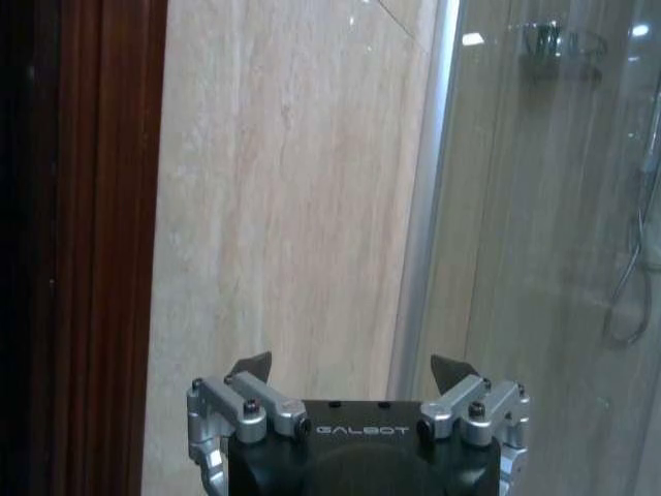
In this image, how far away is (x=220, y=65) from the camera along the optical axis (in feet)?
1.050

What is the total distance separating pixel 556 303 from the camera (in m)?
0.545

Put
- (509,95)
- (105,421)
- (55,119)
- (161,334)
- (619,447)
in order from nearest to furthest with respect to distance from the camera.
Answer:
1. (55,119)
2. (105,421)
3. (161,334)
4. (619,447)
5. (509,95)

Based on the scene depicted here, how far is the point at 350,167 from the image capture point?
19.46 inches

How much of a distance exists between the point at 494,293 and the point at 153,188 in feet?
1.790

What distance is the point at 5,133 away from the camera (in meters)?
0.217

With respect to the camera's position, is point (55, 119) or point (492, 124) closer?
point (55, 119)

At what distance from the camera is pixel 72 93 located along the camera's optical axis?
234 millimetres

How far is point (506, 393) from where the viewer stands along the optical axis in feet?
0.443

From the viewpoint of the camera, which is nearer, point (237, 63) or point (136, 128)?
point (136, 128)

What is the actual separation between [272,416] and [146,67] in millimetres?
235

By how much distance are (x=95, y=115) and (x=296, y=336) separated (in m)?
0.295

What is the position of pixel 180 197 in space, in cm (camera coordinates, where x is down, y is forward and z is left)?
(-3.9, 30.9, 14.4)

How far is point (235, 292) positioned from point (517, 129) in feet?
1.668

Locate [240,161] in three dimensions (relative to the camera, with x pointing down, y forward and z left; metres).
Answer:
(-0.072, 0.352, 0.101)

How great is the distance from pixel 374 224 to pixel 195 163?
0.318m

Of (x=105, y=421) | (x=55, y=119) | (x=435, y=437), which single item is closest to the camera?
(x=435, y=437)

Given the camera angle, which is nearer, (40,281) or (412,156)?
(40,281)

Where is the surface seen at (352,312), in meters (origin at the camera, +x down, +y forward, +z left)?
(0.072, 0.553, -0.026)

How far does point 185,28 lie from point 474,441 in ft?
1.041

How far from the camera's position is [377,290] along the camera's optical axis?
0.605 m

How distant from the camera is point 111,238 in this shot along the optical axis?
10.07 inches

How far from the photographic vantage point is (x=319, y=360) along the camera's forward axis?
505 millimetres
